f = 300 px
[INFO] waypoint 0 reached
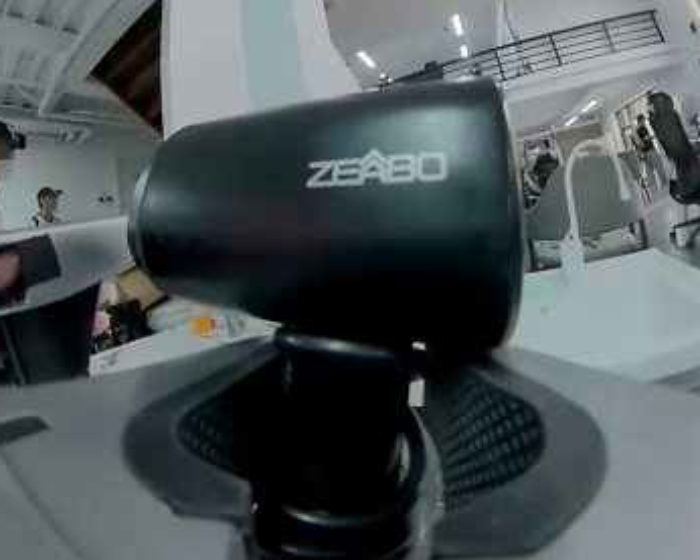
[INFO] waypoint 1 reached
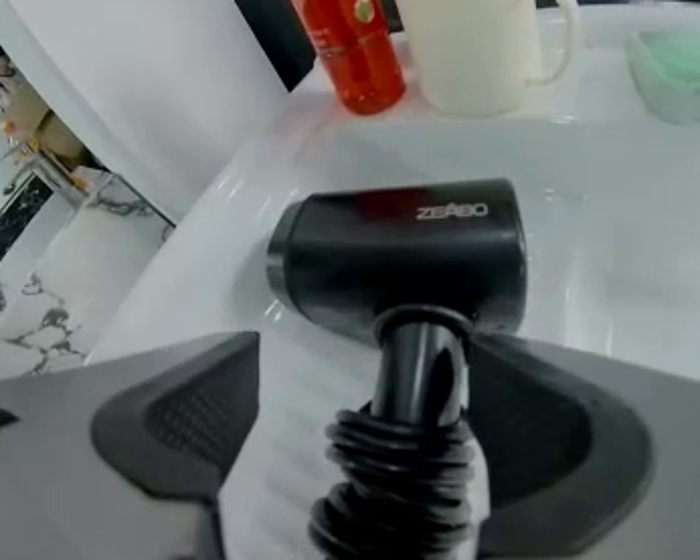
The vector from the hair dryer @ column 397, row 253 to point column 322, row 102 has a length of 0.19 m.
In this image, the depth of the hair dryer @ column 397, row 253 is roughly 0.13 m.
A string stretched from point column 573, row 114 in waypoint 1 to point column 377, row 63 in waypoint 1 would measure 0.14 m.
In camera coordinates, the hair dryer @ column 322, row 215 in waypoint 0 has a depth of 0.08 m.
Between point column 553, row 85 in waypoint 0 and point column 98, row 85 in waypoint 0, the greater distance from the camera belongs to point column 553, row 85 in waypoint 0.
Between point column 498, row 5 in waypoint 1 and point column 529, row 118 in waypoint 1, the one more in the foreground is point column 498, row 5 in waypoint 1.
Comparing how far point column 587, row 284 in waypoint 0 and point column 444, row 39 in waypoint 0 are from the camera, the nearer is point column 587, row 284 in waypoint 0.
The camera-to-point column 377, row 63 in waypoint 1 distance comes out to 0.18 m.
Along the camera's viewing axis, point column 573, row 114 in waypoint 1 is 0.14 m out.
